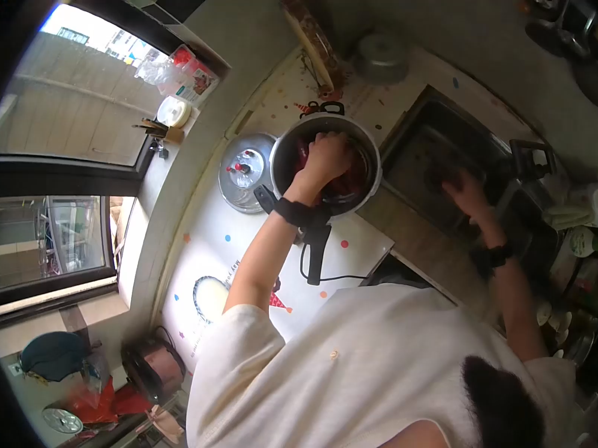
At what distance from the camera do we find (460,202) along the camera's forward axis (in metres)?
0.373

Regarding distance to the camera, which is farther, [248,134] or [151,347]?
[151,347]

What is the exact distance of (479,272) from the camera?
34.4cm

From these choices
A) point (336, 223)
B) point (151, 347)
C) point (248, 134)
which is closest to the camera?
point (336, 223)

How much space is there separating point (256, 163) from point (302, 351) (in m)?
0.525

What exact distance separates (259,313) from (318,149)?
29.3 cm

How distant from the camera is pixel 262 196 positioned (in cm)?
62.7

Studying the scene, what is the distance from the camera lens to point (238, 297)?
1.066ft

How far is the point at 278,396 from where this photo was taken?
0.528 ft

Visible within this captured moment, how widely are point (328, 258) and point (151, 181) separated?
57.3 centimetres

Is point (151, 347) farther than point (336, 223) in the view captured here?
Yes

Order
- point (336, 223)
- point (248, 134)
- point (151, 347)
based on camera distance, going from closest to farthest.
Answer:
point (336, 223) → point (248, 134) → point (151, 347)

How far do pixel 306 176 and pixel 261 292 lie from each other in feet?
0.652

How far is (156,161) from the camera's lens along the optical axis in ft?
1.927

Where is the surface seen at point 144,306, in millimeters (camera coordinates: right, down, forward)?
(-672, 334, 770)

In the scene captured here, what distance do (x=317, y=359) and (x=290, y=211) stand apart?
385 millimetres

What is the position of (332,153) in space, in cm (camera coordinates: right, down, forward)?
(5.8, -12.8, 39.9)

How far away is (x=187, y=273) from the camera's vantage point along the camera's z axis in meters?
0.780

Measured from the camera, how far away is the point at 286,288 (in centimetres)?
65.3

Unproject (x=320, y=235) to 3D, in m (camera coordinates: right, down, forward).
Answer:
(0.048, 0.026, 0.508)

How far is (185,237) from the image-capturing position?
0.764 meters

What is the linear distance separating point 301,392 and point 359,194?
45.5cm
